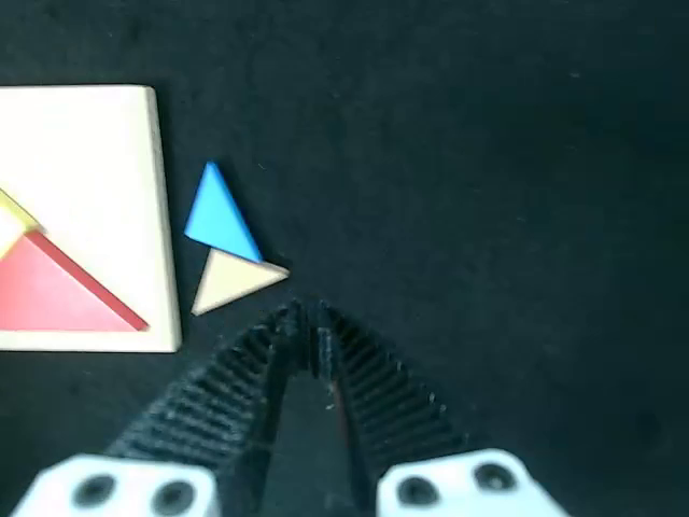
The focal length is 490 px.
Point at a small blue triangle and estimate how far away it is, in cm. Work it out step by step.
Position in the image: (216, 225)
Opposite edges: (187, 235), (238, 209)
Size in pixels = √((238 - 187)² + (235 - 209)²) = 57 px
True size ≈ 2.6 cm
Distance = focal length × true size / size in pixels = 490 × 2.6 / 57 = 22.4 cm
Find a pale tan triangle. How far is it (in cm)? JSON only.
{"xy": [230, 277], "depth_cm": 22.4}
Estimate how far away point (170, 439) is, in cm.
8.6
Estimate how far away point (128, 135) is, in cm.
21.2
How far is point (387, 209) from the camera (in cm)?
22.3
